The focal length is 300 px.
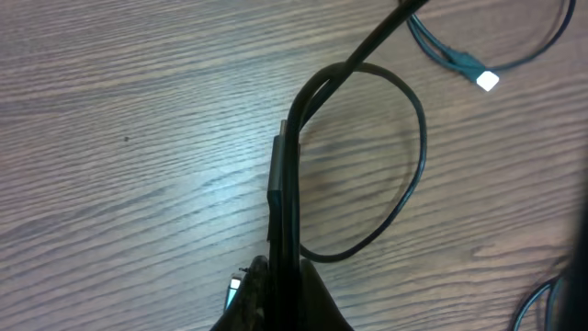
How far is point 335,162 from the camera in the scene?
0.25 meters

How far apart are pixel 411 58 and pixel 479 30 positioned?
64 millimetres

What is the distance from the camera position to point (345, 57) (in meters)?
0.25

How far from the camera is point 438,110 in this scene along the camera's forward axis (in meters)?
0.25

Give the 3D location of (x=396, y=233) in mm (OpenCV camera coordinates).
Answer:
(90, 60, 255)

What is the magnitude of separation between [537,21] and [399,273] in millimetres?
247

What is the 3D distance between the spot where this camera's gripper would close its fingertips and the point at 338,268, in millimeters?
173

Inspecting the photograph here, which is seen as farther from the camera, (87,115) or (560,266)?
(560,266)

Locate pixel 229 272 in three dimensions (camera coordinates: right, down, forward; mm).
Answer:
(-52, 91, 250)

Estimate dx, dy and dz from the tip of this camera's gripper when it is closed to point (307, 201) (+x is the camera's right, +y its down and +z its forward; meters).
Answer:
(0.014, -0.003, 0.156)

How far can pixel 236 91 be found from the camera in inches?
9.65

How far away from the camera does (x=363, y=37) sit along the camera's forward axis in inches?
9.77

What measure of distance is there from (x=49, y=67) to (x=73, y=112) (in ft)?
0.13

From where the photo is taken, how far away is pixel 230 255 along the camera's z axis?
250mm

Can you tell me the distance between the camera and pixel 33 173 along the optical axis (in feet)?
0.79

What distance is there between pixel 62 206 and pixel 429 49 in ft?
1.09

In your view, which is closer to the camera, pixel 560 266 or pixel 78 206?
pixel 78 206

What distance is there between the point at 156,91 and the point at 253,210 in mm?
125

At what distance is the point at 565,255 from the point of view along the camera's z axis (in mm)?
263

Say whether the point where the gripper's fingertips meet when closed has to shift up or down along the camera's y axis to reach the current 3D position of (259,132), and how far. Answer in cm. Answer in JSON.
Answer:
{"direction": "up", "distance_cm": 6.0}

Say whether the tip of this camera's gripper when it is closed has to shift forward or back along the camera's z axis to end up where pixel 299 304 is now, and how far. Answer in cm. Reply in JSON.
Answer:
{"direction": "back", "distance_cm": 2.7}

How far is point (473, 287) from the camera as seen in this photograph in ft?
0.85

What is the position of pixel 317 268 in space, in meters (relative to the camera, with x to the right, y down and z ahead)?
(0.022, 0.088, 0.253)
